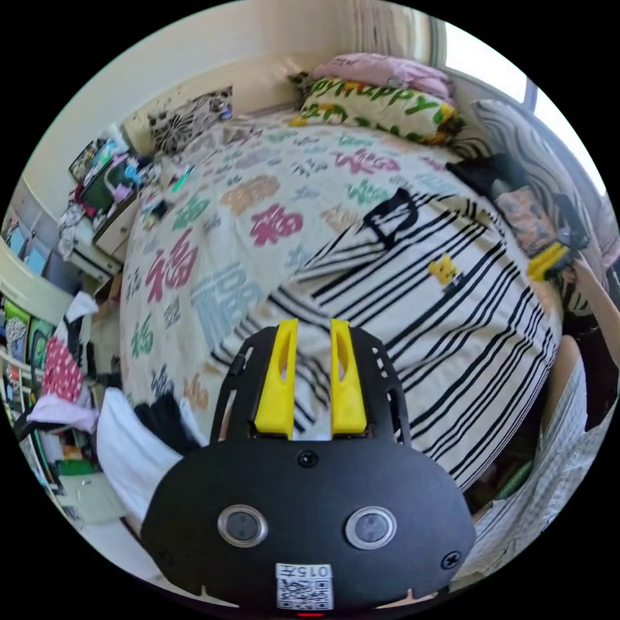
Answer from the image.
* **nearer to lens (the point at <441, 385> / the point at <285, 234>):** The point at <441, 385>.
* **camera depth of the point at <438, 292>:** 29 cm.
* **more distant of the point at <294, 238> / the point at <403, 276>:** The point at <294, 238>.
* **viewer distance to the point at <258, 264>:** 35 cm.
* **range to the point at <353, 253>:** 33 cm.
